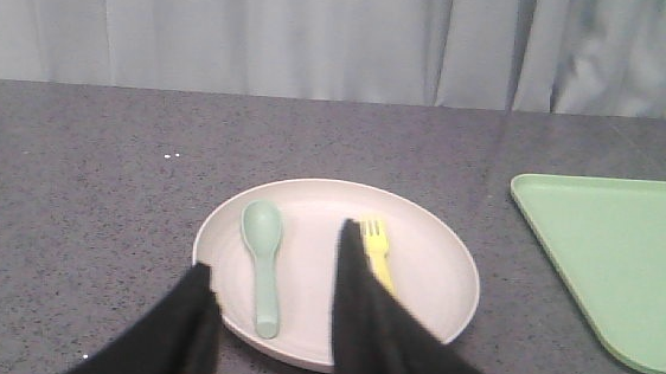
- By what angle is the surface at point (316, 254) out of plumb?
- 85°.
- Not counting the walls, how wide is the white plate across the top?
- 8.1 inches.
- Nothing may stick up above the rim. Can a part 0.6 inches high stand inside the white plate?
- Yes.
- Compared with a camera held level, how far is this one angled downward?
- 32°.
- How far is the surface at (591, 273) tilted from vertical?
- 89°.
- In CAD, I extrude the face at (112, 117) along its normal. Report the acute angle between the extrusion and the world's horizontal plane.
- 90°.
